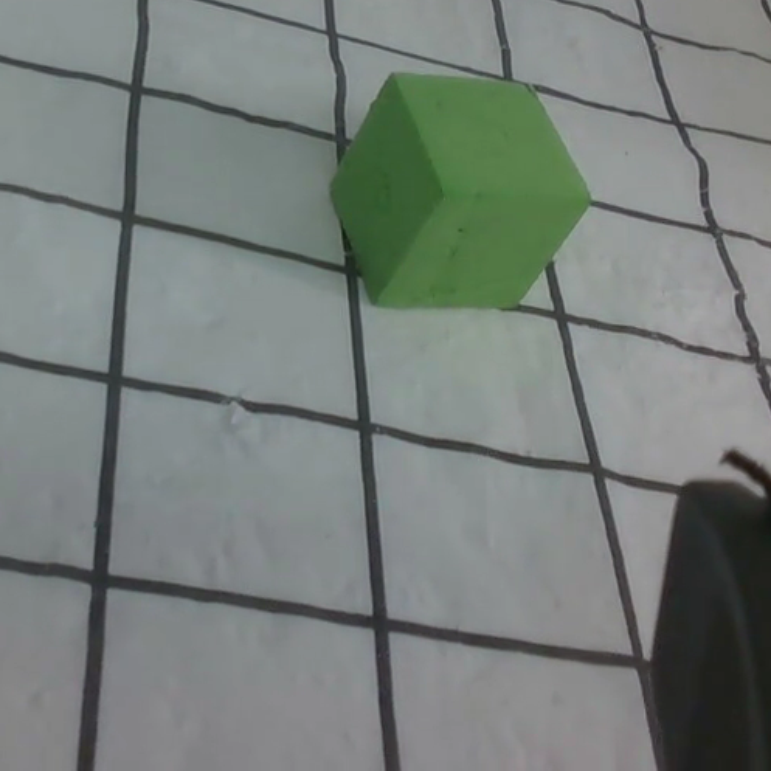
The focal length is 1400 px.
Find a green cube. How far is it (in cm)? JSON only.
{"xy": [459, 191], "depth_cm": 27.0}
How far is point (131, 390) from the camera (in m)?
0.254
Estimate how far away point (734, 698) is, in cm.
9.3
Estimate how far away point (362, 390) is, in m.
0.273
